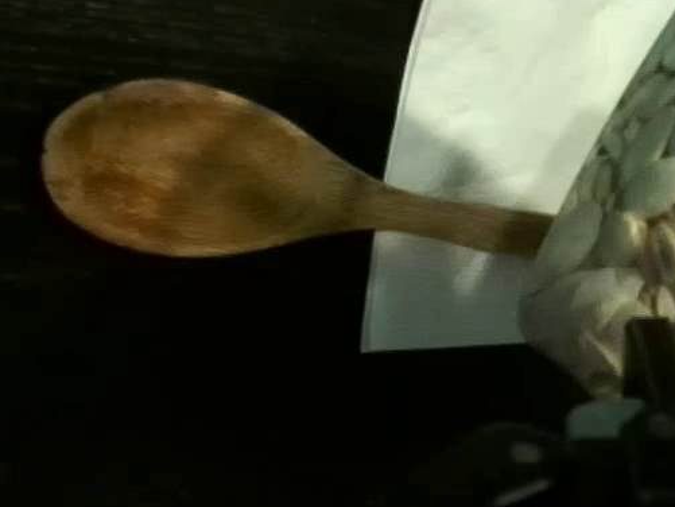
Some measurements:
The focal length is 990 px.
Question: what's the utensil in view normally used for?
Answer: stirring and serving food

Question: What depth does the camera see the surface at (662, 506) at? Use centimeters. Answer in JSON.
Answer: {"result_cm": 9.7}

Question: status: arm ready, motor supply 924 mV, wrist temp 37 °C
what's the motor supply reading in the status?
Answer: the motor supply reads 924 mV.

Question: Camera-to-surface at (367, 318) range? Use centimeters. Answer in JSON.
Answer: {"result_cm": 33.2}

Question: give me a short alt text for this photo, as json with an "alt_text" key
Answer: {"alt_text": "a wooden spoon lying across a white sheet on a dark surface, with a pebble-patterned object at the right"}

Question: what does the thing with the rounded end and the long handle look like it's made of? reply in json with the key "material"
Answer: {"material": "wood"}

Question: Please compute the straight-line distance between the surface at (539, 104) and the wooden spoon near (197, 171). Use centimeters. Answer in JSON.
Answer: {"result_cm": 12.4}

